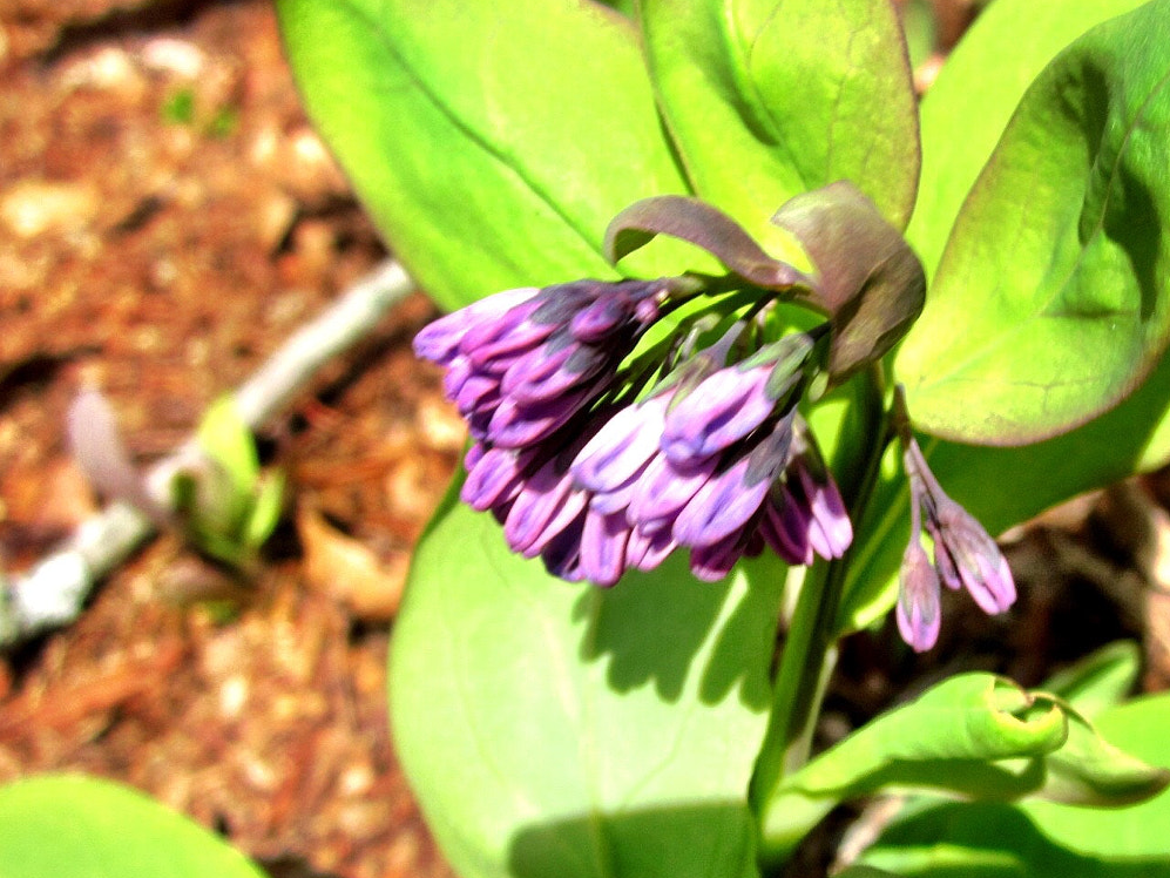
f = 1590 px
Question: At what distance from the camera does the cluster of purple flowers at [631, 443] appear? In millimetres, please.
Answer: 171

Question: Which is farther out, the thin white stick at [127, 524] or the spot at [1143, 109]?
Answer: thin white stick at [127, 524]

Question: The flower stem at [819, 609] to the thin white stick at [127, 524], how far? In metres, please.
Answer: 0.206

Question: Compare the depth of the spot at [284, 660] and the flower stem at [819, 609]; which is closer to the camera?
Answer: flower stem at [819, 609]

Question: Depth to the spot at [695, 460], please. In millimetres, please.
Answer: 167

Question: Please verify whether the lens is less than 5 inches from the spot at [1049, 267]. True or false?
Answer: false

